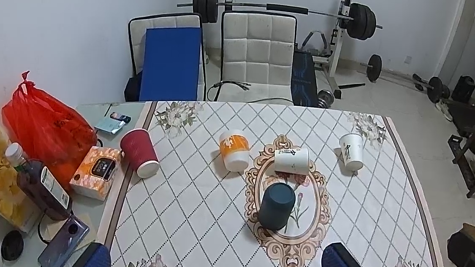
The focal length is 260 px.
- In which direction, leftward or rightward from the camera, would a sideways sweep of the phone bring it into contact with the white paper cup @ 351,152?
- rightward
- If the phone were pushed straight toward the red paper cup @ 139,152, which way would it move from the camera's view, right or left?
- right
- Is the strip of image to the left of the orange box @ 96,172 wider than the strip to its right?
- no
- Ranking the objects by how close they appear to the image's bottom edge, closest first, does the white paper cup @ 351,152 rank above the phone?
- no
